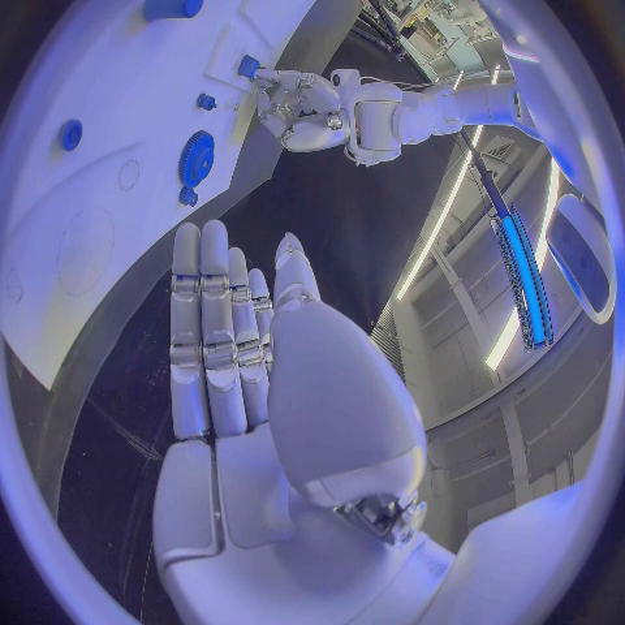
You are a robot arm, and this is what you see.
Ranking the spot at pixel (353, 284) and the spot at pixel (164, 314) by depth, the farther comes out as the spot at pixel (353, 284).
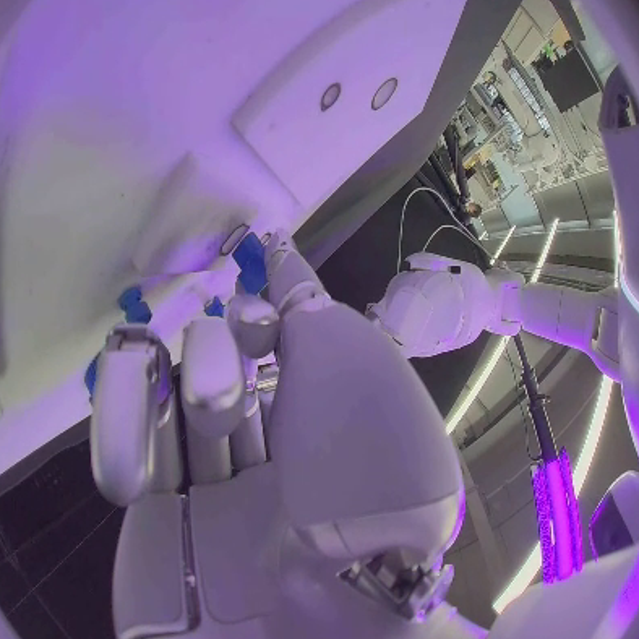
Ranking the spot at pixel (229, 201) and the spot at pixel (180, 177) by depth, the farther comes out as the spot at pixel (229, 201).
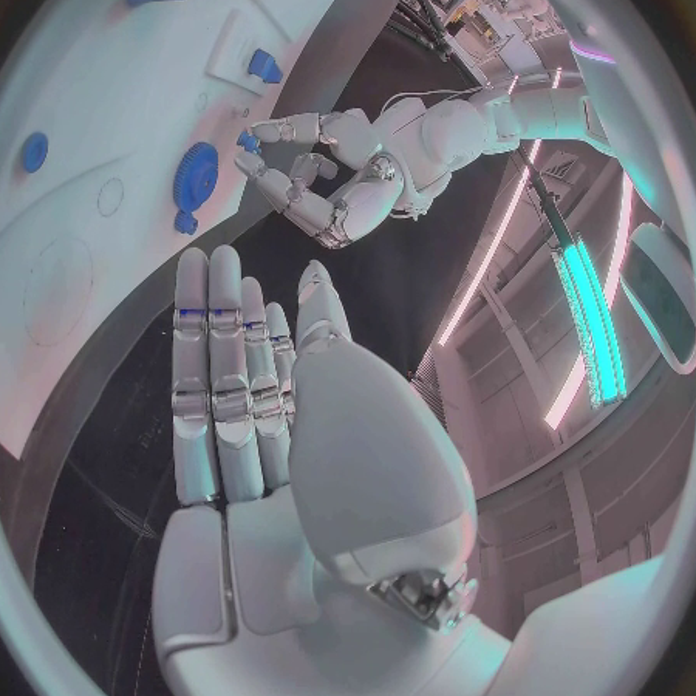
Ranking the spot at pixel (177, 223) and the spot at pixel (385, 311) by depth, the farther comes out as the spot at pixel (385, 311).
